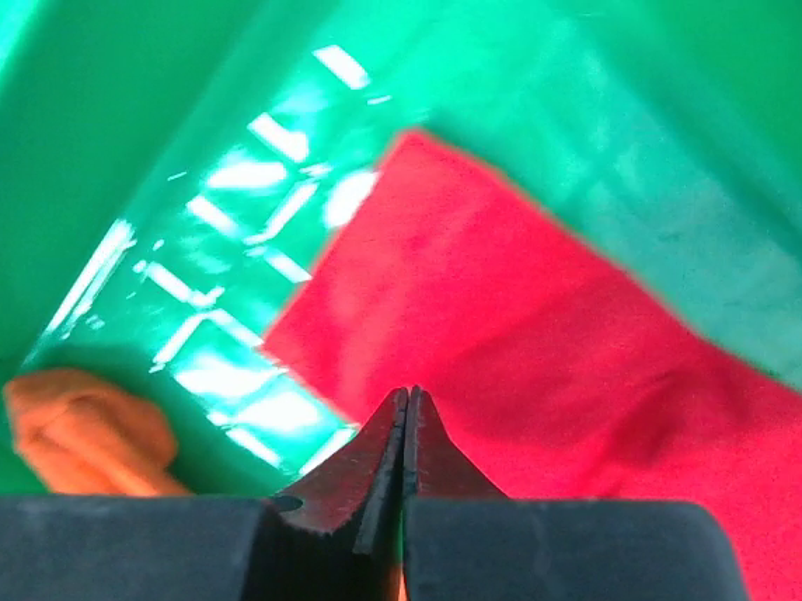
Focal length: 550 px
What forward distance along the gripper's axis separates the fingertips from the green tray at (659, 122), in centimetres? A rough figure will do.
5cm.
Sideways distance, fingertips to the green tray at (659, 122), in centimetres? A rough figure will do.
Right 6cm.
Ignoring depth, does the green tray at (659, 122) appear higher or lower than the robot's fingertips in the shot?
Higher.
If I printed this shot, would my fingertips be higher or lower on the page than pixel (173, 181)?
Lower.
